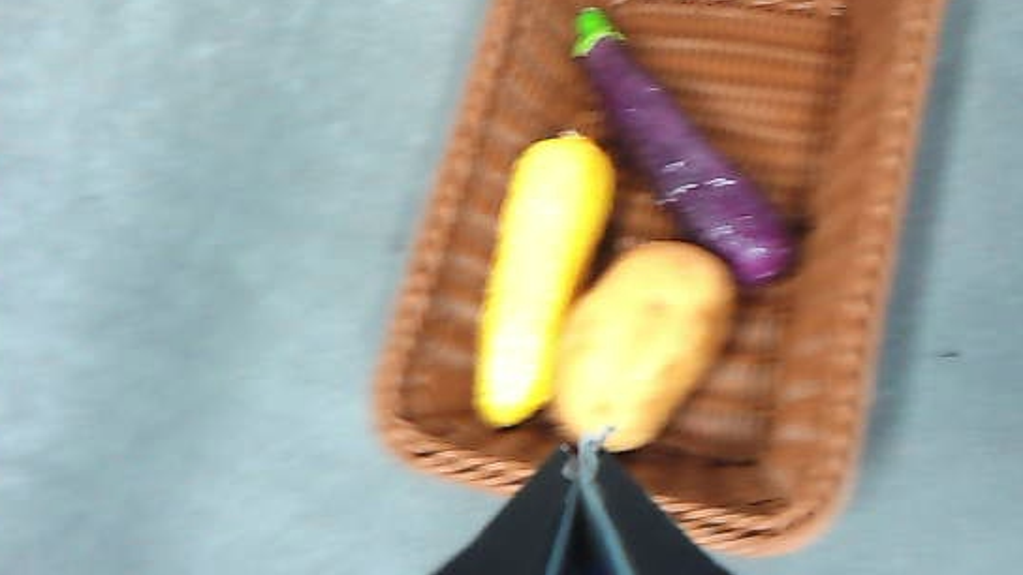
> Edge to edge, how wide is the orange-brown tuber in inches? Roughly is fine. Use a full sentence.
The span of the orange-brown tuber from edge to edge is 2 in.
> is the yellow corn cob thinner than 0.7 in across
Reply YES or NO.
NO
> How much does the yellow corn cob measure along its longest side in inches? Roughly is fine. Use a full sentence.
Lengthwise, the yellow corn cob comes in at around 5 in.
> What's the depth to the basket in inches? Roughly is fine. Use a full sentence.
Measured from the camera, the basket is 15 in away.
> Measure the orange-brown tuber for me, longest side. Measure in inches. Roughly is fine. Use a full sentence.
A ruler laid along the orange-brown tuber would read about 4 in.
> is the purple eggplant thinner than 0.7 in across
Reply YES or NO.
NO
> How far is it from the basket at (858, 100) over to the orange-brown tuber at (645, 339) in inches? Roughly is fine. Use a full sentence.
In the real scene, the basket and the orange-brown tuber are separated by 6 in, point to point.
